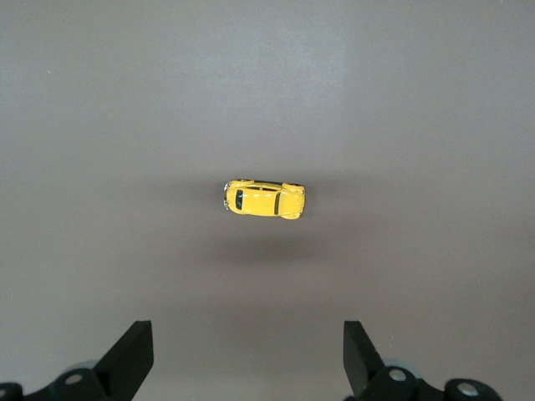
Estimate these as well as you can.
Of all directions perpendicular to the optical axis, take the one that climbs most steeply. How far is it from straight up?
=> About 77 degrees
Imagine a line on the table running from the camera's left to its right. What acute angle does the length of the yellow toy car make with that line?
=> About 6 degrees
